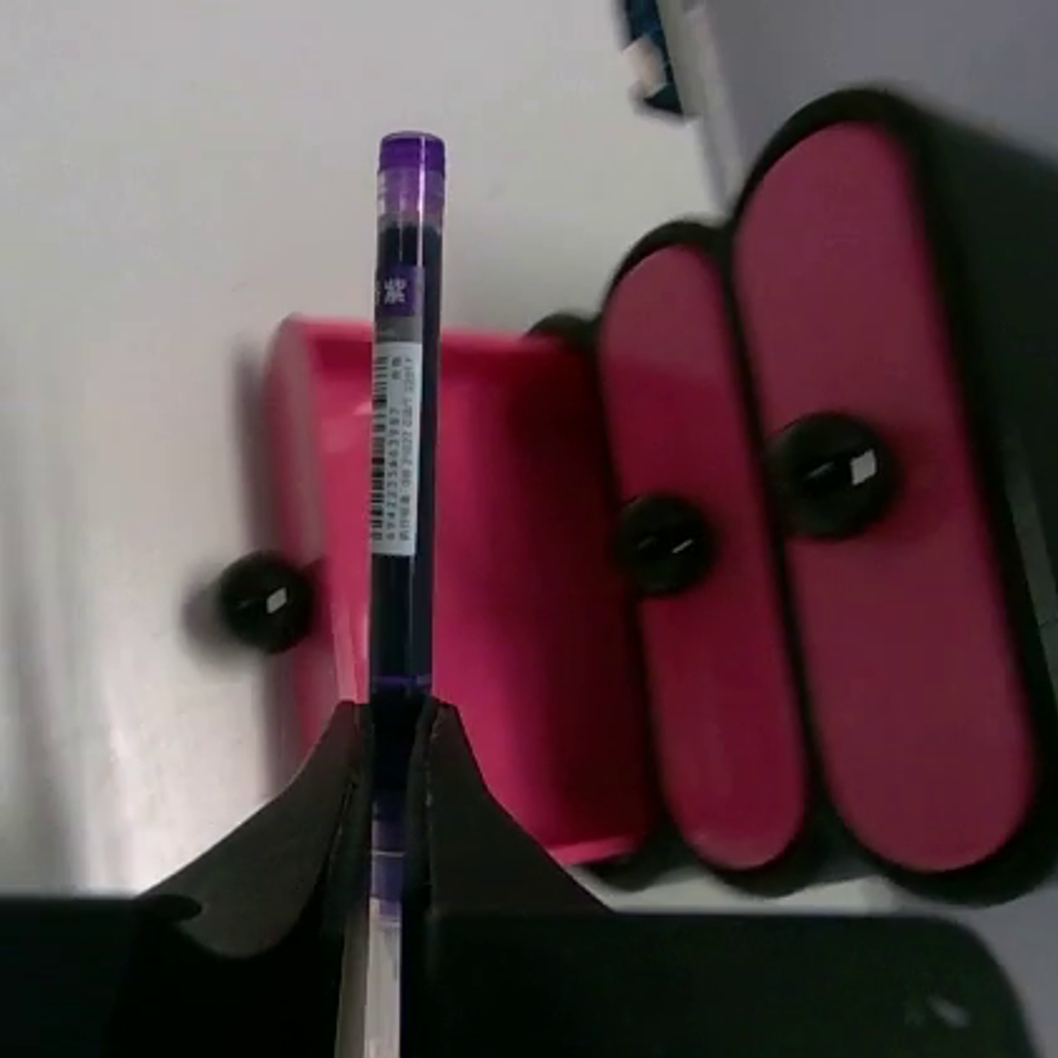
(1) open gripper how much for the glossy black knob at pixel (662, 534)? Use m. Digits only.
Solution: 0.026
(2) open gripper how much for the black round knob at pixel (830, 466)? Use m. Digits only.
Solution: 0.025
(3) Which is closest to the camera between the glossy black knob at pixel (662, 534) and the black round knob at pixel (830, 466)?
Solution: black round knob
